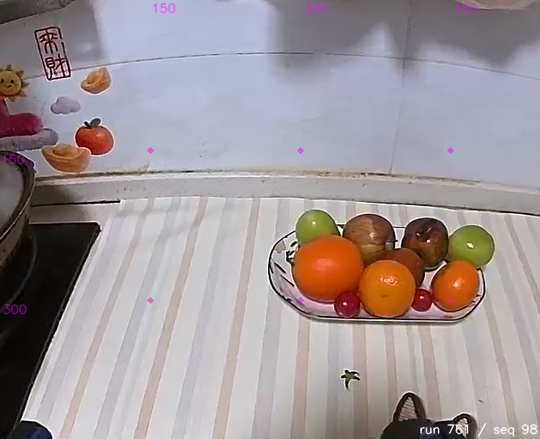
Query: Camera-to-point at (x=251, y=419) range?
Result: 0.428 meters
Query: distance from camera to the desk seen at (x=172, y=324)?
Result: 0.523 meters
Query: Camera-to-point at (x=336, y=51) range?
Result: 0.556 meters
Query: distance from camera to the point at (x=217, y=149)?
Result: 0.666 meters
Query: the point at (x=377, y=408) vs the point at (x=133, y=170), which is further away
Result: The point at (x=133, y=170)
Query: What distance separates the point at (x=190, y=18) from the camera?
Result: 0.534 meters
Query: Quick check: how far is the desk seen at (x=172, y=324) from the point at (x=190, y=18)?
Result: 0.383 meters
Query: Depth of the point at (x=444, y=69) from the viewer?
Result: 0.556 meters
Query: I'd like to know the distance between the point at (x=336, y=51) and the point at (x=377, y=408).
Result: 0.427 meters
